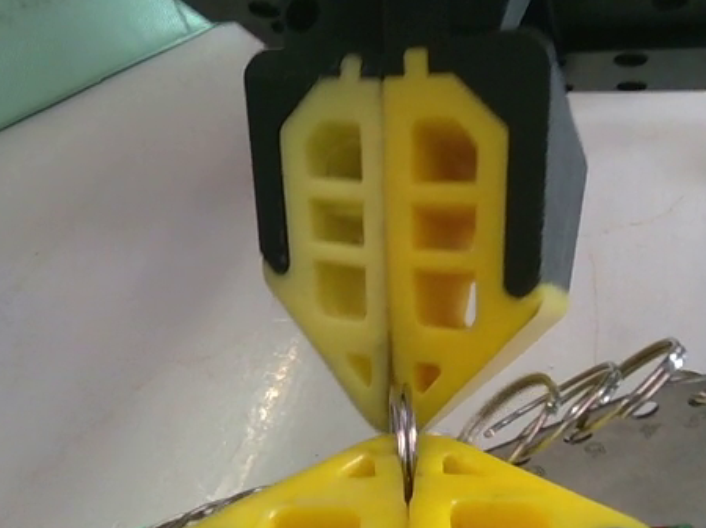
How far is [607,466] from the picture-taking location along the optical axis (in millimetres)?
166

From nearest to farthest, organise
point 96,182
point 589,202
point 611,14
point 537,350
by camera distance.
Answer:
point 611,14 < point 537,350 < point 589,202 < point 96,182

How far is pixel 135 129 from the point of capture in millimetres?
373

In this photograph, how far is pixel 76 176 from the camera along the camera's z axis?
1.161ft

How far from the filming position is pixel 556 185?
0.092 meters

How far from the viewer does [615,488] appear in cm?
16.8

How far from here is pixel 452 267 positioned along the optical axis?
3.75 inches

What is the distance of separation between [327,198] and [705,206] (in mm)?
207

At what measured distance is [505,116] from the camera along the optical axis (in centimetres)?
8.6

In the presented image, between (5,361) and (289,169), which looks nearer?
(289,169)

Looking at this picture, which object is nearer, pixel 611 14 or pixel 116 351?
pixel 611 14

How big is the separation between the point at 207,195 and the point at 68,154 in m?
0.110

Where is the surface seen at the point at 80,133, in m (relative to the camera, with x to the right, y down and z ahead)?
(-0.164, -0.079, 0.383)

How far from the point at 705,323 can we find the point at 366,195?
0.169 m

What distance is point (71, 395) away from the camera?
0.253 meters

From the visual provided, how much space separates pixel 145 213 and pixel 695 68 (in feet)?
0.873

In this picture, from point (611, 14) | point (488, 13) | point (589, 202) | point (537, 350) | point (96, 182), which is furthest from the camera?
point (96, 182)

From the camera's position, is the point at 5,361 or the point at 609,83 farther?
the point at 5,361

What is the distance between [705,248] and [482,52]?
0.189 metres

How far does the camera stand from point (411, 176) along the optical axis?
94 millimetres

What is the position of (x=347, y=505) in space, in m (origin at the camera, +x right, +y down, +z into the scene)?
(-0.001, 0.028, 0.072)

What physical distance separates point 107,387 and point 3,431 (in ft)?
0.134

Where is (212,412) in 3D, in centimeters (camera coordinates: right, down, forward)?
(-5.1, 5.5, 23.3)
